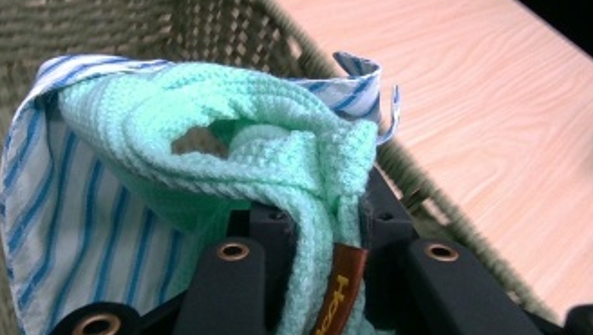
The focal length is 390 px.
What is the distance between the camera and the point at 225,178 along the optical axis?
88 mm

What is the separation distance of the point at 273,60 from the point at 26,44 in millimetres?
179

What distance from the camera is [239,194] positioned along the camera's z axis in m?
0.09

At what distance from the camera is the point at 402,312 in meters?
0.08

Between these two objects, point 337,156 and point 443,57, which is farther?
point 443,57

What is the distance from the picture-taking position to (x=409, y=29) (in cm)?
47.0

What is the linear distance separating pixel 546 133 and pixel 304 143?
16.93 inches

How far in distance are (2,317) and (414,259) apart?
0.21m

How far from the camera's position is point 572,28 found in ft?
3.54

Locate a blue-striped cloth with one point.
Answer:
(67, 220)

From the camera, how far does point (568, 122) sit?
0.46 meters

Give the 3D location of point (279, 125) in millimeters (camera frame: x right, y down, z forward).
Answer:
(-5, -12, 109)

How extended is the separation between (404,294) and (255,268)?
0.03 meters

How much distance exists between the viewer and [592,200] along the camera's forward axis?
38.9 cm

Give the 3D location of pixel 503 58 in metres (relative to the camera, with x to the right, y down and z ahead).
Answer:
(0.257, -0.135, 0.497)

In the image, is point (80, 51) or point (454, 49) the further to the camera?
point (454, 49)

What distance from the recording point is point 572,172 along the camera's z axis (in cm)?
40.5
